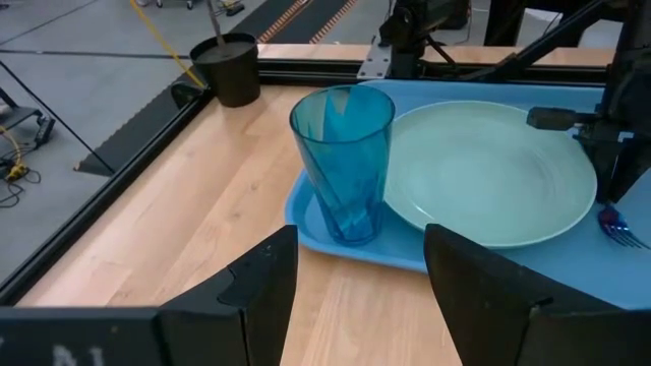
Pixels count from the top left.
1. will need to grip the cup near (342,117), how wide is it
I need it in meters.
Somewhere near 0.080m.
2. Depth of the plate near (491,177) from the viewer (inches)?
Looks like 16.0in.
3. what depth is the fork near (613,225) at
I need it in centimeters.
The fork near (613,225) sits about 33.7cm away.
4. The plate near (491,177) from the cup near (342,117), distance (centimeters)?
Estimated: 21.5cm.
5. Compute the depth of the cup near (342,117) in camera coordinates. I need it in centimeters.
The camera is 32.1cm from the cup near (342,117).
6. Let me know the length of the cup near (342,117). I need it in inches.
It's about 6.0in long.
